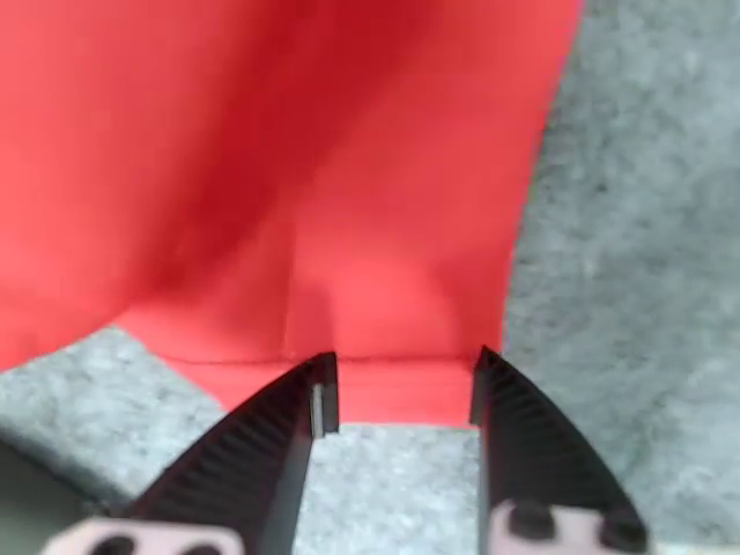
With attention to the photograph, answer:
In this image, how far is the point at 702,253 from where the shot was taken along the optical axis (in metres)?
0.127

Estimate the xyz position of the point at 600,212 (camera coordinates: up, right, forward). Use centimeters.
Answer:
(1.6, 5.4, 12.2)

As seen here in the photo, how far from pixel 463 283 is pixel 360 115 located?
0.044 metres

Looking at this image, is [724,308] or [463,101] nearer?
[463,101]

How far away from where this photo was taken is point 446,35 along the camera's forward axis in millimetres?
100

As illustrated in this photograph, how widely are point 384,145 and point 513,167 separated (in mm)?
28

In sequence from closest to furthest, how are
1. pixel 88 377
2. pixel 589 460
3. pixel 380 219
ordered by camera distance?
pixel 589 460, pixel 380 219, pixel 88 377

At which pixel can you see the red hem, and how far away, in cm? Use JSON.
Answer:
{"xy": [393, 387], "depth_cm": 12.8}

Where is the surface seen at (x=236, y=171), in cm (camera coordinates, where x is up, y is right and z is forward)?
(2.2, -2.7, 10.8)

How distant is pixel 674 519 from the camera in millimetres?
160

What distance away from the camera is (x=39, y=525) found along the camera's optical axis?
0.148 m

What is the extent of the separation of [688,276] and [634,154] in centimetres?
3.6

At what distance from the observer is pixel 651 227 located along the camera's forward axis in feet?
0.407

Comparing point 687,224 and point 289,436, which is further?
point 687,224

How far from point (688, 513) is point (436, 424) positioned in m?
0.090

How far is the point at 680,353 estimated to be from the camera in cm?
13.8

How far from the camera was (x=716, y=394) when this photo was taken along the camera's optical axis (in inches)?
5.62

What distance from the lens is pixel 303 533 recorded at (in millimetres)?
161
